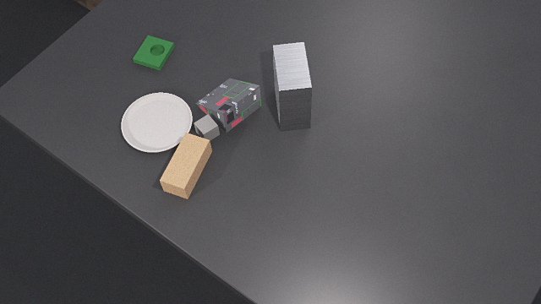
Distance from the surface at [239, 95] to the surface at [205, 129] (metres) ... 0.087 m
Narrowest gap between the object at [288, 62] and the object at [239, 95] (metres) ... 0.029 m
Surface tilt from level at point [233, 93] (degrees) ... 35 deg
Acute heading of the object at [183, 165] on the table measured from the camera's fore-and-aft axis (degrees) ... 25 deg
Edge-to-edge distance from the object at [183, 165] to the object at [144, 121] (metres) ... 0.009 m
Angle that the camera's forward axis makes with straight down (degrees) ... 31 deg
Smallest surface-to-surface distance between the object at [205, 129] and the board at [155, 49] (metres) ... 0.168 m
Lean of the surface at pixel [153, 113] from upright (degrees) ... 90 deg
